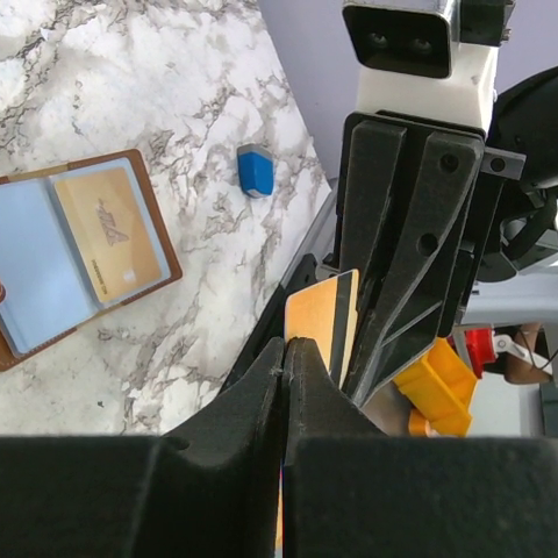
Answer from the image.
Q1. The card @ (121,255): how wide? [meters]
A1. 0.054

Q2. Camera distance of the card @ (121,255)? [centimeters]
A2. 35.8

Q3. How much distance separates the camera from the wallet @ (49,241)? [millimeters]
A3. 314

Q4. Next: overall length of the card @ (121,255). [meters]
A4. 0.089

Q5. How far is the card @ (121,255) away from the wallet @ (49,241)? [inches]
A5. 2.1

